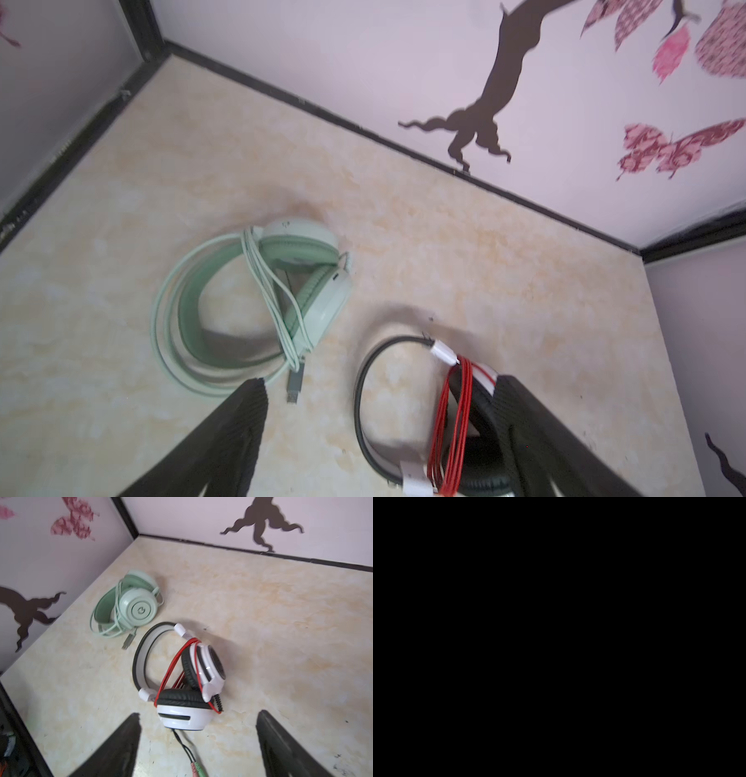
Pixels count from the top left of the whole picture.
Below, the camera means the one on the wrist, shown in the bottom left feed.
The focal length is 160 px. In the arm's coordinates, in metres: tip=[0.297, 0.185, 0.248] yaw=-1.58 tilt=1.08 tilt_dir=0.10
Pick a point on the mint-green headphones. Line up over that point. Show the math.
Mint-green headphones: at (136, 608)
Going straight down, the gripper lands at: (224, 736)
Error right in the picture ≈ -0.194 m
Error up in the picture ≈ 0.262 m
Picture right, in the arm's axes = (cos(yaw), sin(yaw)) = (cos(-1.58), sin(-1.58)) = (-0.009, -1.000)
Picture up, in the arm's axes = (-sin(yaw), cos(yaw)) = (1.000, -0.009)
Move = error right × picture right + error up × picture up = -0.194 × (-0.009, -1.000) + 0.262 × (1.000, -0.009) = (0.264, 0.192) m
Goal = tip + move = (0.297, 0.185) + (0.264, 0.192) = (0.561, 0.377) m
Length of the move = √(0.264² + 0.192²) = 0.326 m
Lined up before moving (within 0.02 m)? 0.326 ≥ 0.02, so no
